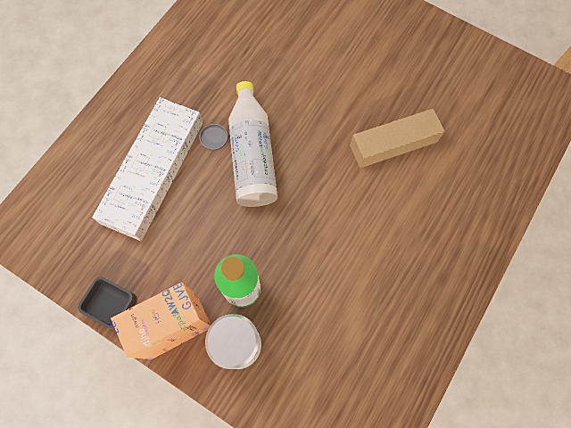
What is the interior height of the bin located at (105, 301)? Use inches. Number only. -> 0.9
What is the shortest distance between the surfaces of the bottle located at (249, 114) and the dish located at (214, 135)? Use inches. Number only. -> 0.5
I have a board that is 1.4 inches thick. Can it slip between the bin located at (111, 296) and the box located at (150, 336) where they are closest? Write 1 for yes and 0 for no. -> 0
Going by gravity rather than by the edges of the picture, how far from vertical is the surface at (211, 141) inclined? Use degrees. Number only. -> 90
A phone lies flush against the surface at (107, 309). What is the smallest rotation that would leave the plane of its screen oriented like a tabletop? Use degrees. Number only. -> 0
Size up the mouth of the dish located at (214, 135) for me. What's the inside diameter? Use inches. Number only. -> 1.9
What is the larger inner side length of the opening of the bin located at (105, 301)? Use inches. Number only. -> 2.5
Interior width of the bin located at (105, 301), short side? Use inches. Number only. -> 2.2
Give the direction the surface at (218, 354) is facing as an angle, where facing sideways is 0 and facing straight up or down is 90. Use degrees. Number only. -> 89
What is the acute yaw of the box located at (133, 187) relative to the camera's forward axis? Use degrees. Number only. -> 20
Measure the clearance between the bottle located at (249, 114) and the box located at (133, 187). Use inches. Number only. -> 2.1
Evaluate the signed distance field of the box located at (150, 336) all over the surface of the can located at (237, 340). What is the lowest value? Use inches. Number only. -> 0.5
